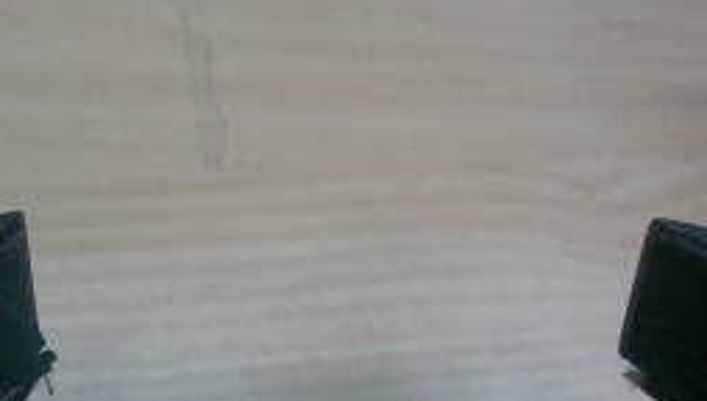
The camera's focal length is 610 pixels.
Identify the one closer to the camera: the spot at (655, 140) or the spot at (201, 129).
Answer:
the spot at (201, 129)
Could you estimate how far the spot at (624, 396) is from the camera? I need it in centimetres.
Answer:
approx. 15.1 cm
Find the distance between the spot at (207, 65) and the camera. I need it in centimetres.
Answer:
approx. 21.7 cm
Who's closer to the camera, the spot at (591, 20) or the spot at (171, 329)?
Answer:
the spot at (171, 329)
